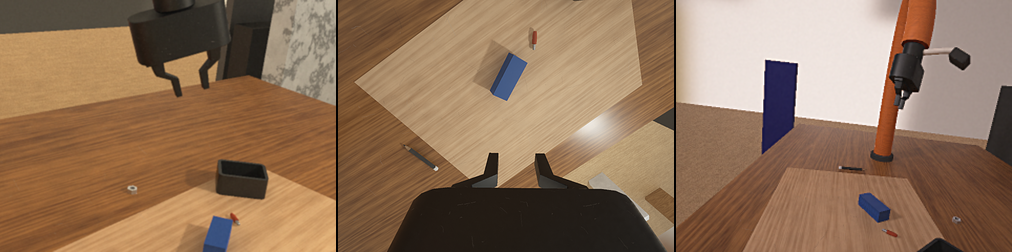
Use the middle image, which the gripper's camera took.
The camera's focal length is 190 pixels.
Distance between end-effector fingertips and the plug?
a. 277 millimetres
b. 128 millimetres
a
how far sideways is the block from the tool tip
Left by 5 millimetres.
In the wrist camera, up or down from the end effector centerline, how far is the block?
Up by 7 millimetres.
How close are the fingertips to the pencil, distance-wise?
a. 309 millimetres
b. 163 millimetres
a
